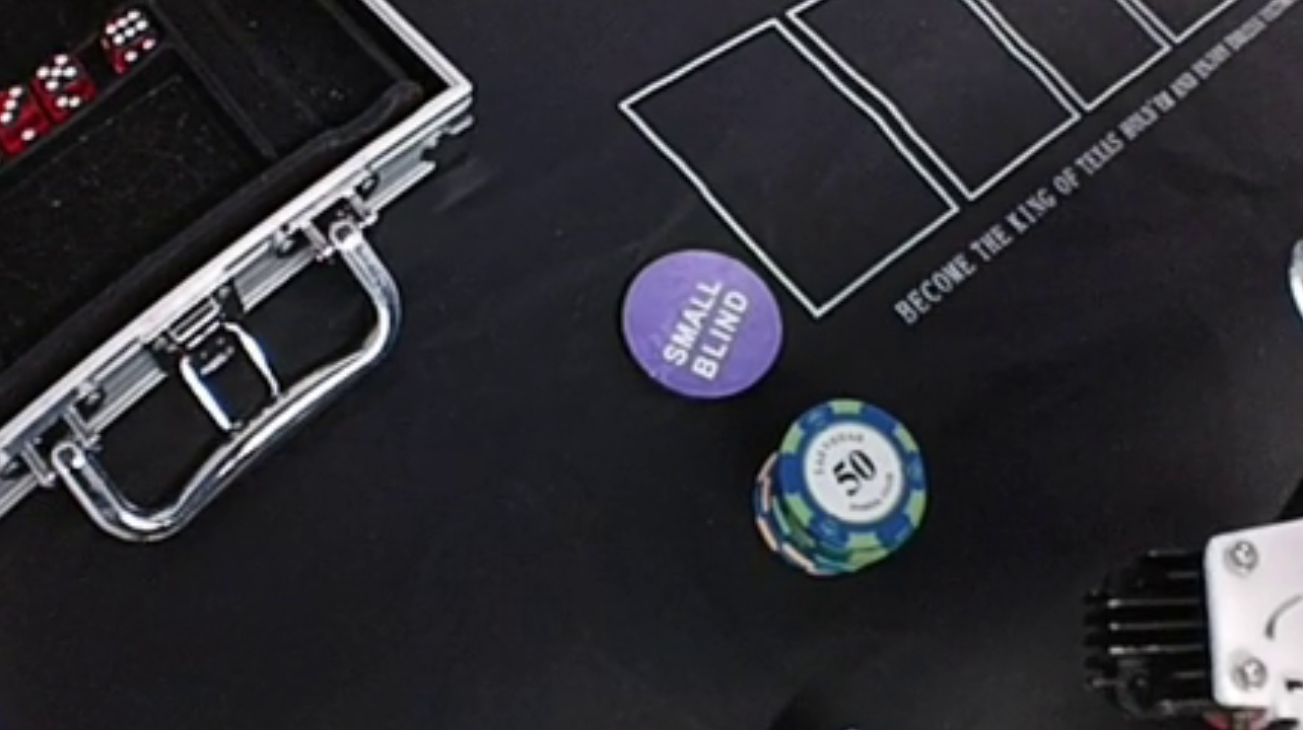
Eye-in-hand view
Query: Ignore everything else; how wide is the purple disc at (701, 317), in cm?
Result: 4.7 centimeters, roughly.
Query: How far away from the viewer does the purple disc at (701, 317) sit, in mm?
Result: Around 302 millimeters.
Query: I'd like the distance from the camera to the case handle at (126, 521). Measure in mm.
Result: The case handle at (126, 521) sits about 233 millimeters away.
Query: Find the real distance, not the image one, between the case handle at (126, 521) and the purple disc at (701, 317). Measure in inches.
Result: Around 6.7 inches, point to point.
